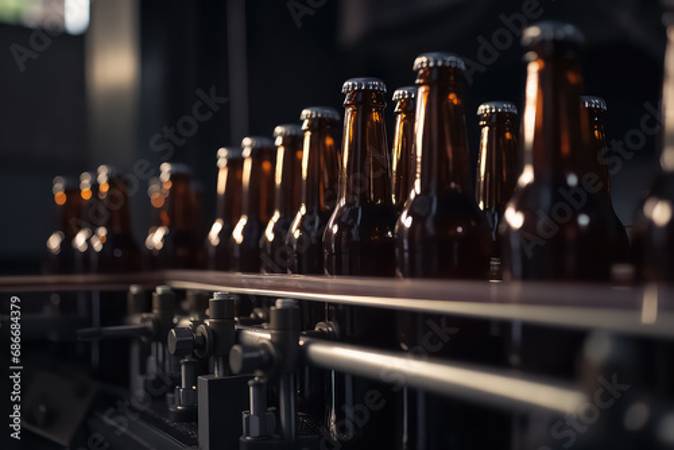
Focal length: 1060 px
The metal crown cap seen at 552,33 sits 0.533 m from the camera.
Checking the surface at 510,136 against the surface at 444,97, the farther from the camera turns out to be the surface at 510,136.
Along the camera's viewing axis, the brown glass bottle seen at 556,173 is 0.545 m out.
